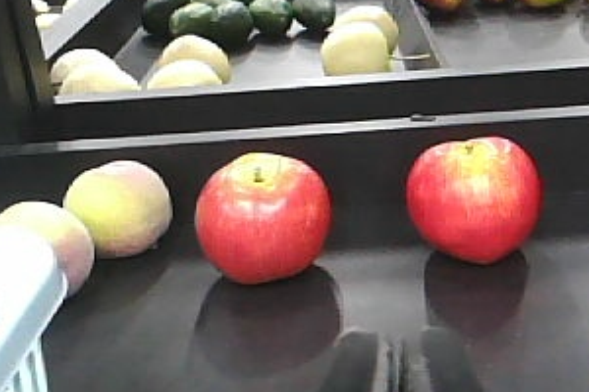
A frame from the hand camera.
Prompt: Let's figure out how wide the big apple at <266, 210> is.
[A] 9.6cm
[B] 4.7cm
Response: A

